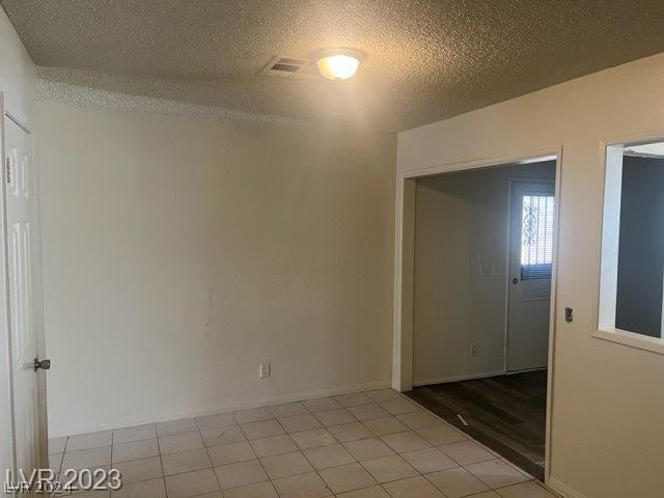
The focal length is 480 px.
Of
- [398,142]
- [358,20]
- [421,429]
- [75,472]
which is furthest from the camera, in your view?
[398,142]

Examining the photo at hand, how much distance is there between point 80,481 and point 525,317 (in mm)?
4106

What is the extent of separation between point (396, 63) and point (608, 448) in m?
2.27

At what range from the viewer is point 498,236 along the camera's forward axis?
185 inches

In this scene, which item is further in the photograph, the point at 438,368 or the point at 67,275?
the point at 438,368

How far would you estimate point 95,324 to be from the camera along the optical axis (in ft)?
11.5

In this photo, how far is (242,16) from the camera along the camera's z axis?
1.86 meters

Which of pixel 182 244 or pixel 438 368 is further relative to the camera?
pixel 438 368

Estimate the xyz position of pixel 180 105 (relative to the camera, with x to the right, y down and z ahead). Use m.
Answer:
(-1.06, -1.00, 3.32)

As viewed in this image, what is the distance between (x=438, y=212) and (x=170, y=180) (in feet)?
7.78

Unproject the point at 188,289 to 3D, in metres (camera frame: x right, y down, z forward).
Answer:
(-1.13, 0.32, 3.73)

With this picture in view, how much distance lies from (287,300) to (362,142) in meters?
1.53

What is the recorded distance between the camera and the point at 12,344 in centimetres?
188

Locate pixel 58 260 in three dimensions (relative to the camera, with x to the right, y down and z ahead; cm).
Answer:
(-193, 8, 337)

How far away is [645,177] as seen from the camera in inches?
181

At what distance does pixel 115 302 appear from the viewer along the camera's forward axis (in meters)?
3.53

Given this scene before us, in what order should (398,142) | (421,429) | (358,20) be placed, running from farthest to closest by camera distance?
1. (398,142)
2. (421,429)
3. (358,20)

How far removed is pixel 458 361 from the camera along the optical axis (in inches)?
183

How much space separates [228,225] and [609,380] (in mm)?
2774

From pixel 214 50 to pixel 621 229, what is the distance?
408 cm

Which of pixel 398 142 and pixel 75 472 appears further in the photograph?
pixel 398 142

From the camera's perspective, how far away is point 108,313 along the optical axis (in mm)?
3520

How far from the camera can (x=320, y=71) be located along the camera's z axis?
2367 millimetres
